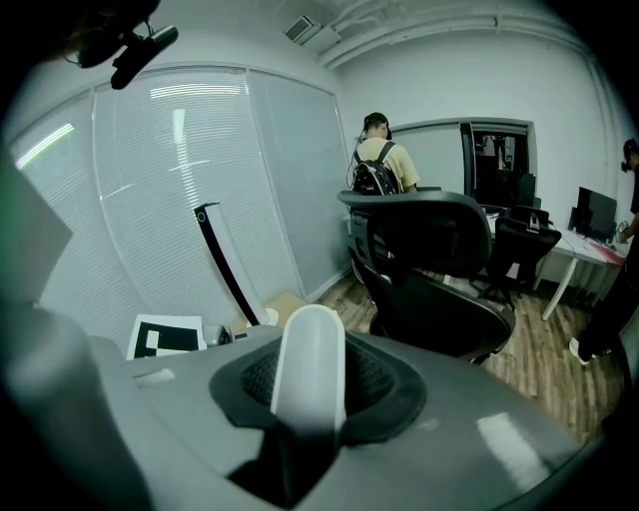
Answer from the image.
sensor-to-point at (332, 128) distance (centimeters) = 150
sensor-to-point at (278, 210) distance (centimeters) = 123
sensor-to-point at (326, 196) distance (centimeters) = 163
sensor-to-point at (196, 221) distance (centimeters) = 82
